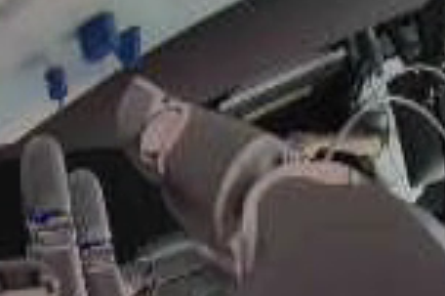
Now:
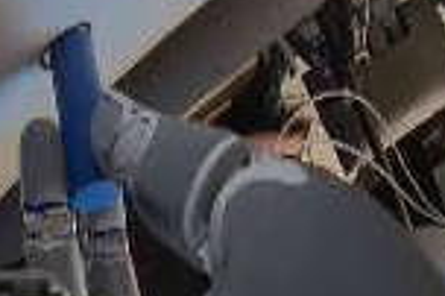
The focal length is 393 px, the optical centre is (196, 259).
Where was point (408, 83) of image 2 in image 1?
out of view
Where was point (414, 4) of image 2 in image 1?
out of view
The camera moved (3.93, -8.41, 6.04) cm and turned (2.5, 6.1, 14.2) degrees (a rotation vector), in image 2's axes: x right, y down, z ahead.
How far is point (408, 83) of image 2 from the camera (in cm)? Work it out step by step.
Match in image 1: out of view, so can't triangulate
Depth by eye: about 135.6 cm
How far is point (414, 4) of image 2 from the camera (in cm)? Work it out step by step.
Match in image 1: out of view, so can't triangulate
Depth by eye: about 125.0 cm
